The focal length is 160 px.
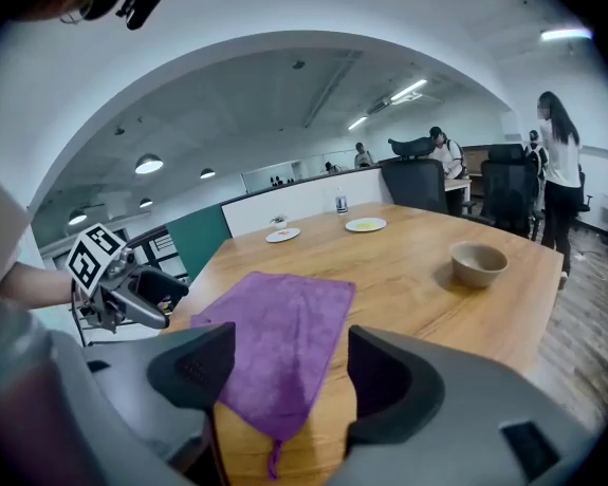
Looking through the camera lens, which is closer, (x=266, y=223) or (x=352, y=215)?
(x=352, y=215)

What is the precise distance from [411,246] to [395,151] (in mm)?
873

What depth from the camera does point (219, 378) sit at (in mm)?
60

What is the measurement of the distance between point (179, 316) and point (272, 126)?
562.0 cm

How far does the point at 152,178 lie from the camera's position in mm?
3895

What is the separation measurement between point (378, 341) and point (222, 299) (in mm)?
374

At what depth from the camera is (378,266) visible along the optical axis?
1.137 feet

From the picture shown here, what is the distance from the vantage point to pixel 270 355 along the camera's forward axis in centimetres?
19.3

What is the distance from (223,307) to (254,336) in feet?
0.41

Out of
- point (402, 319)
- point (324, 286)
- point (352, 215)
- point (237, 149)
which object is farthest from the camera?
point (237, 149)

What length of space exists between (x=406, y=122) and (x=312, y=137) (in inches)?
120.68

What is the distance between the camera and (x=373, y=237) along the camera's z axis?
500 mm

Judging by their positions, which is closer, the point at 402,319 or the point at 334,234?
the point at 402,319

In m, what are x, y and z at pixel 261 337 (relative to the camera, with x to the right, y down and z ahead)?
(-0.066, 0.152, 0.225)

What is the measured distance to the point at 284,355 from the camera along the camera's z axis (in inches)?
7.49

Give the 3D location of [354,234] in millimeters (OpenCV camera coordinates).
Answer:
(183, -33, 564)

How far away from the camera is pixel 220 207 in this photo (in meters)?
0.87

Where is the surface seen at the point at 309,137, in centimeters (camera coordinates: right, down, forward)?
(21.8, -356.7, 486.5)

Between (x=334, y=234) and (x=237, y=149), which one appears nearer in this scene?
(x=334, y=234)

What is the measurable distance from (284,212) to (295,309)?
2.413 feet

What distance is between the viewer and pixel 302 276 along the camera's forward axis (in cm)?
38.0

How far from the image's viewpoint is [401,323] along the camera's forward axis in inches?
7.85

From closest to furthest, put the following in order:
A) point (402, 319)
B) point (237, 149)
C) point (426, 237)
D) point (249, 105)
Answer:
1. point (402, 319)
2. point (426, 237)
3. point (249, 105)
4. point (237, 149)
